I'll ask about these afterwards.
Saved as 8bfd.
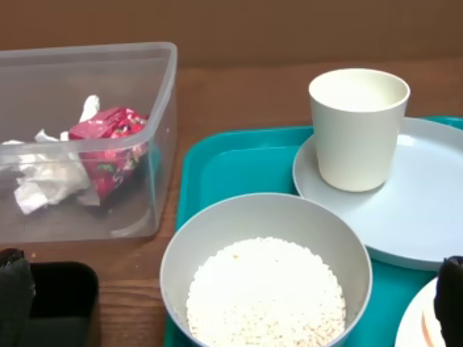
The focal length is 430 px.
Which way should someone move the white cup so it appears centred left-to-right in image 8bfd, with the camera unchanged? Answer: left
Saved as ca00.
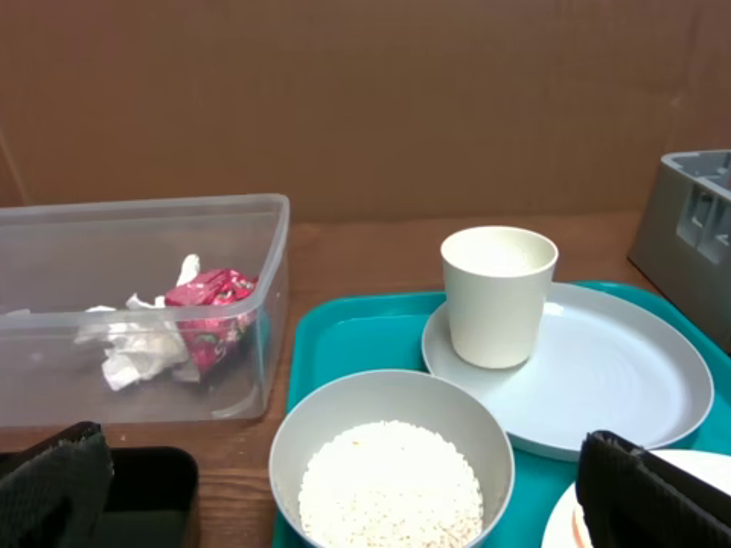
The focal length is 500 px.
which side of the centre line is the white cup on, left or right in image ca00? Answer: right
